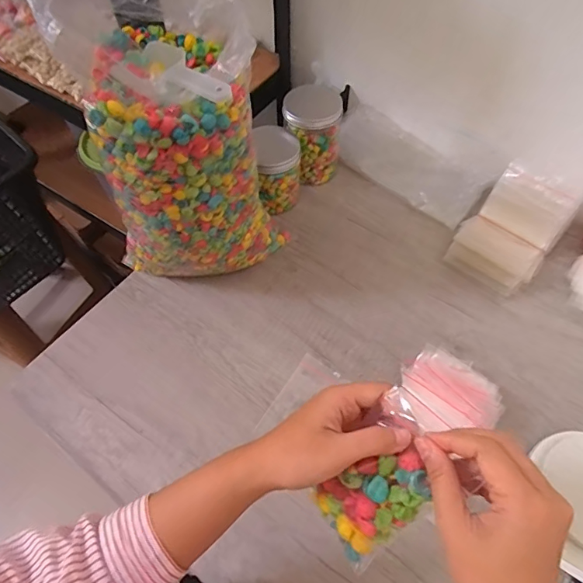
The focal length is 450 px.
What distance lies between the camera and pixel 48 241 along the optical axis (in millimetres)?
958

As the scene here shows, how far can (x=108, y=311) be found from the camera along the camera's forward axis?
62.5 cm

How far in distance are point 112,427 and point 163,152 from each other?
33.1 cm

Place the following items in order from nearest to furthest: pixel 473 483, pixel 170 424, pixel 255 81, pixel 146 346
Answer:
pixel 473 483, pixel 170 424, pixel 146 346, pixel 255 81

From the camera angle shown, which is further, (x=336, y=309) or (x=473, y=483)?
(x=336, y=309)

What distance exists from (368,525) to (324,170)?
573 millimetres

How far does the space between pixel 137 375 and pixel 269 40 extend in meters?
0.61

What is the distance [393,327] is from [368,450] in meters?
0.34

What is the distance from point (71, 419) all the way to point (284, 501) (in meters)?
0.27

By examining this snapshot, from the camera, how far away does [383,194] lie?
75.1 centimetres

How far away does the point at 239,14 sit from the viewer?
0.39m

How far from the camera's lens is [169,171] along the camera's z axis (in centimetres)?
44.0

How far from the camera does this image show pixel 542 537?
9.40 inches

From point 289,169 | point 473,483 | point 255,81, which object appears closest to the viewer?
point 473,483

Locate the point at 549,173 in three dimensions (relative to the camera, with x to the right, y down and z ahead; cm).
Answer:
(37.8, -17.4, 67.6)

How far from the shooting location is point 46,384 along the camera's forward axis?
55.3 centimetres

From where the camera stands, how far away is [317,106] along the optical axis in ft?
2.23

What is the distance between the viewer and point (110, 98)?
38.7 centimetres

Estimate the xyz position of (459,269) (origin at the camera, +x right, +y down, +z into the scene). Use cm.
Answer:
(24.0, -3.1, 65.8)

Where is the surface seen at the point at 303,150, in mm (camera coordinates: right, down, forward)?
(18, -220, 703)

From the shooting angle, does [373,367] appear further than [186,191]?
Yes

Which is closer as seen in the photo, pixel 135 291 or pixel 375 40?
pixel 135 291

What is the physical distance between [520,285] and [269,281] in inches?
13.58
